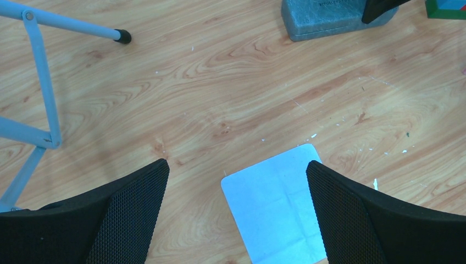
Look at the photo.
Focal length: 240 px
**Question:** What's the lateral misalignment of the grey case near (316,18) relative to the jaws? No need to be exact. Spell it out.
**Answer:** One hundred seven millimetres to the right

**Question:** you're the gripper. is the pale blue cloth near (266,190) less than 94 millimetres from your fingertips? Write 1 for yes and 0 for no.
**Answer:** 0

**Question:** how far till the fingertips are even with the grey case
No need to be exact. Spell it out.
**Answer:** Two hundred fifty-eight millimetres

